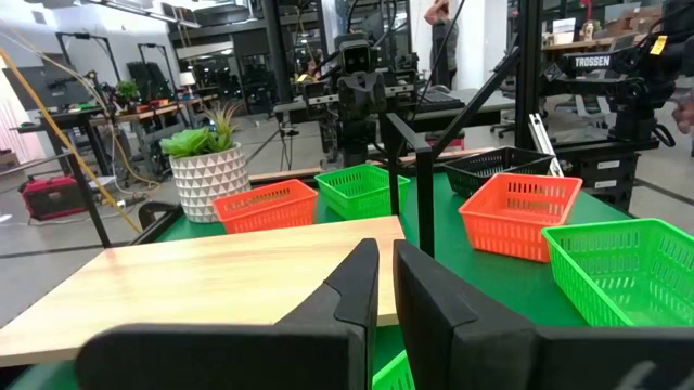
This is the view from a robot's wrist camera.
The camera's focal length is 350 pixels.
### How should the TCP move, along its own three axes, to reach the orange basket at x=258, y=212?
left 14.6 centimeters, down 14.2 centimeters, forward 38.4 centimeters

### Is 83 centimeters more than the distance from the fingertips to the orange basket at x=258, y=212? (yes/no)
yes

